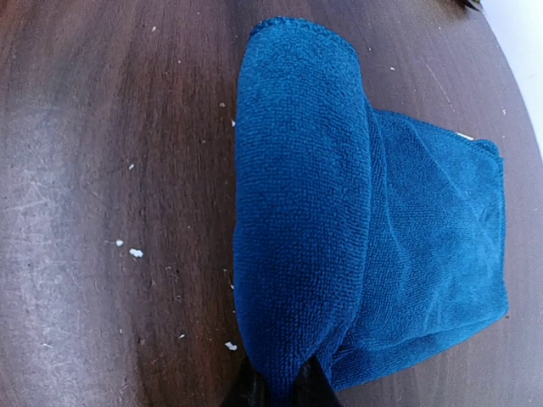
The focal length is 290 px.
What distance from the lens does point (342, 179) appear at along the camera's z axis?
0.283ft

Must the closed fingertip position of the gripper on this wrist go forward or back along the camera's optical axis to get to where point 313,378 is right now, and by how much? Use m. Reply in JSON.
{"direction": "back", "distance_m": 0.025}

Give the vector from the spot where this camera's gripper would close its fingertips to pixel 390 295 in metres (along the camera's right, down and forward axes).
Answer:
(0.052, -0.010, 0.031)

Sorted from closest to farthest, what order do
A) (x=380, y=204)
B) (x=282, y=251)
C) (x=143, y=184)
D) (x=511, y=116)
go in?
(x=282, y=251)
(x=143, y=184)
(x=380, y=204)
(x=511, y=116)

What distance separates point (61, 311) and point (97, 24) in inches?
4.94

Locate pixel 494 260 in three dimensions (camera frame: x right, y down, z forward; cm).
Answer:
(17.0, 4.6, 17.6)

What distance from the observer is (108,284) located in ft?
0.287

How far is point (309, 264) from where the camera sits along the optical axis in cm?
7.7

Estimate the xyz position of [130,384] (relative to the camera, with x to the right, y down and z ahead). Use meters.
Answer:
(-0.054, 0.068, 0.082)

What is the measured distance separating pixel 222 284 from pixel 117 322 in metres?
0.043

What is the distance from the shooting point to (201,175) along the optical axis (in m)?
0.110

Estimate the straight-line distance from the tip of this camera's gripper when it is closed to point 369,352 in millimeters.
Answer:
53

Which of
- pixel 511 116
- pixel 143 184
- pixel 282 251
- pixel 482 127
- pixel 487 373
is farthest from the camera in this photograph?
pixel 511 116

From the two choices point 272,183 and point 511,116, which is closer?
point 272,183

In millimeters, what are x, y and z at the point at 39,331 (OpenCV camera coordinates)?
(-85, 47, 72)

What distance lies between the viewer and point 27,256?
0.076m

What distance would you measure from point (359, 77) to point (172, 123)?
0.076m

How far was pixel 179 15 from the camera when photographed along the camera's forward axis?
11.8 cm

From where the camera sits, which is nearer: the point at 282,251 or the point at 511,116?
the point at 282,251

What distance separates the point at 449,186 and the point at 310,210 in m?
0.128

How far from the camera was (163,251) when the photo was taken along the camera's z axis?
98 millimetres

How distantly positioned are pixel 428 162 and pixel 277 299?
13.2 centimetres

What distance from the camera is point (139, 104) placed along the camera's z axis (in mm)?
104

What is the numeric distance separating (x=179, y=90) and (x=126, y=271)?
0.250 feet

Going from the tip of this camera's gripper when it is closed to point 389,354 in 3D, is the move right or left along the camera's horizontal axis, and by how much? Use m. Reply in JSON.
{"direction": "right", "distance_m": 0.056}

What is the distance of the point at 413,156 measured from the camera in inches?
6.00

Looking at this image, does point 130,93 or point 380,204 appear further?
point 380,204
